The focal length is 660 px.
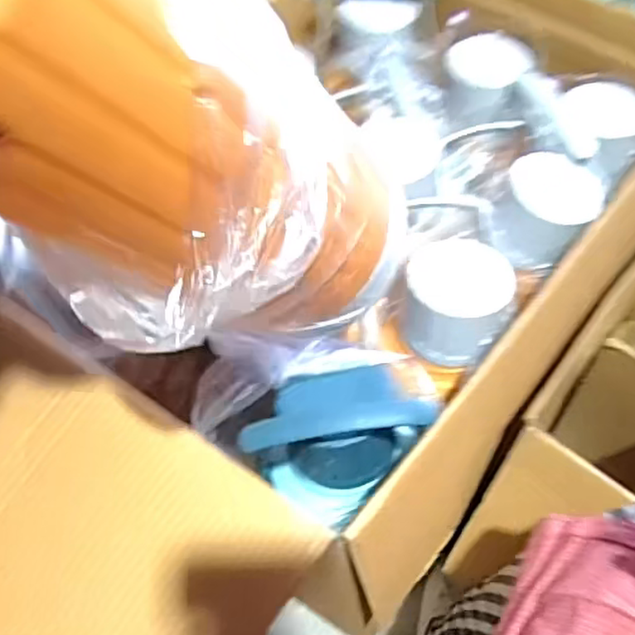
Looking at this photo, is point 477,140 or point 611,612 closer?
point 611,612

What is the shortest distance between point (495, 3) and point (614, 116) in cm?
25.8

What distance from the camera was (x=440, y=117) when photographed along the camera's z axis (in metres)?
0.836

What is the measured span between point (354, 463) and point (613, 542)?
24.6 cm

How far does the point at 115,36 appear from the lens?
0.909 ft

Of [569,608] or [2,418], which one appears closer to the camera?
[569,608]

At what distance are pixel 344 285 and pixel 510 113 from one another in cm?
48.7

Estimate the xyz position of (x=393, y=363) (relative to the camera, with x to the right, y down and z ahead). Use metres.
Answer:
(0.073, 0.044, 0.613)

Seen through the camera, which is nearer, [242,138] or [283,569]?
[242,138]

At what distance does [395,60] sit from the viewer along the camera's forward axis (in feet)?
2.828

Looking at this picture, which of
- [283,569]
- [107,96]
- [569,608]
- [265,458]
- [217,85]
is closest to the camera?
[107,96]

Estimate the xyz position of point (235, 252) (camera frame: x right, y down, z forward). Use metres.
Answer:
(-0.039, -0.031, 0.360)

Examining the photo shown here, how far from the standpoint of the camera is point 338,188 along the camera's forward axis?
40.5cm

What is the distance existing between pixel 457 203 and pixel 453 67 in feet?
0.603

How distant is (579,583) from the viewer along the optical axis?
0.435 m

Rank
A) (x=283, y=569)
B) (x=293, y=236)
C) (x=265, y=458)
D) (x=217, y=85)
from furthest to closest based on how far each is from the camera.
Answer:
(x=265, y=458) → (x=283, y=569) → (x=293, y=236) → (x=217, y=85)

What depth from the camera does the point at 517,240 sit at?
717 mm

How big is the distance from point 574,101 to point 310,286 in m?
0.519

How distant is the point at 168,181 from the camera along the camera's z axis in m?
0.325

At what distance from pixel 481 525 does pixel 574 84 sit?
528 millimetres

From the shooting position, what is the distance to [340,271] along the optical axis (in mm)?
444

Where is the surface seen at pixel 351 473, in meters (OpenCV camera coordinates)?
(0.032, 0.145, 0.598)

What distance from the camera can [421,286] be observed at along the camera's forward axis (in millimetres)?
639
